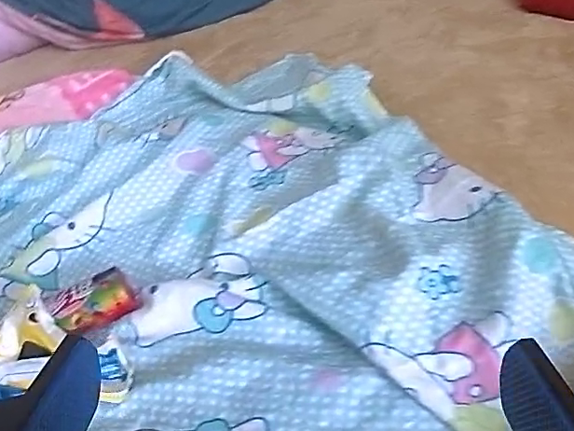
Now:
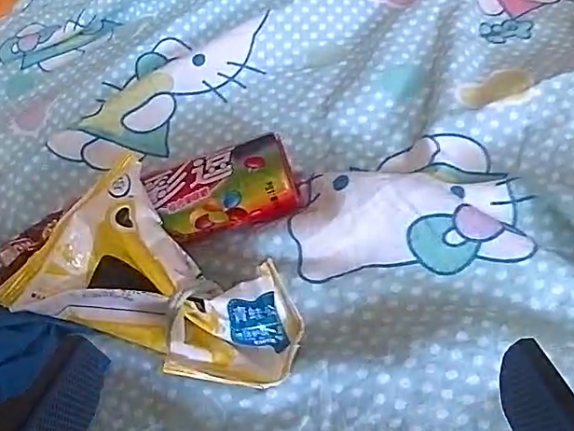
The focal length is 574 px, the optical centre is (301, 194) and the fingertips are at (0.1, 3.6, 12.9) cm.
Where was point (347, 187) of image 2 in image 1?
[157, 291]
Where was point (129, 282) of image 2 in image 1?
[41, 353]
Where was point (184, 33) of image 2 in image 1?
[61, 208]
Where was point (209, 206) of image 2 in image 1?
[82, 312]
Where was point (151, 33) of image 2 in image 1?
[40, 209]
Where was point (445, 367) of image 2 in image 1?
[213, 377]
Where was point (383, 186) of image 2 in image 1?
[176, 286]
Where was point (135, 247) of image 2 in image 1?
[41, 334]
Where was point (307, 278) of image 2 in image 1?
[140, 345]
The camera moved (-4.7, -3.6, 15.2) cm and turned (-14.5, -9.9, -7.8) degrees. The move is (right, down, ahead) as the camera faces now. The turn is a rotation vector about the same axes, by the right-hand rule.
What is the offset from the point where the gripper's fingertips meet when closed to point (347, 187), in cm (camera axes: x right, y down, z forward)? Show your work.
Match in image 1: (157, 291)
Lens distortion: too large to triangulate
Depth by eye ≈ 20.9 cm
Right of the camera = (x − centre x) × depth ÷ focal length = (347 − 301) × 20.9 ÷ 574 = 1.7 cm
Down from the camera = (y − centre y) × depth ÷ focal length = (187 − 194) × 20.9 ÷ 574 = -0.3 cm
From the fingertips = (right, down, depth) − fingertips = (1.7, -0.3, 20.9) − (0.1, 3.6, 12.9) = (1.6, -3.9, 8.0) cm
Would closing now pinch that exact spot? no
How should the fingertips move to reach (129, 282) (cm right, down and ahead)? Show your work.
Match in image 1: (41, 353)
Lens distortion: too large to triangulate
Depth by eye ≈ 19.2 cm
Right of the camera ≈ -6.0 cm
Down from the camera ≈ 3.0 cm
From the fingertips = (right, down, depth) − fingertips = (-6.0, 3.0, 19.2) − (0.1, 3.6, 12.9) = (-6.1, -0.6, 6.3) cm
Would closing now pinch that exact spot? no
